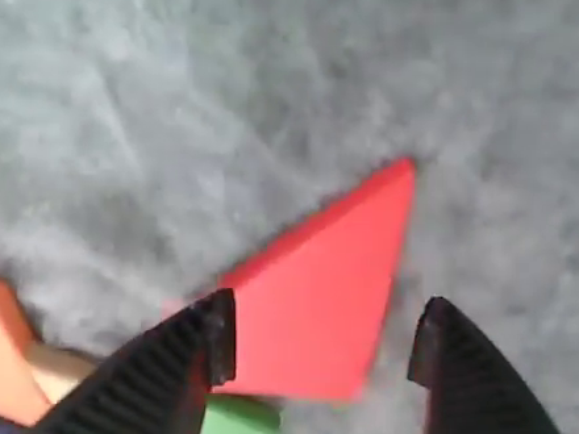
What depth would a depth sensor at the camera report for pixel (302, 388)? No need to be exact. -> 154 millimeters
Is pixel (399, 216) less than 55 millimeters away from where the picture was taken? Yes or no? -> no
For this image, determine the depth of pixel (573, 380). No need to be exact. -> 158 millimeters
Which of pixel (519, 286) or pixel (203, 90) is the shorter distance from the camera? -> pixel (203, 90)
How far does pixel (45, 200) lie from the point of view of this shot? No need to be exact. -> 133 millimeters
camera to pixel (26, 388) distance pls
No need to be exact. -> 154 millimeters
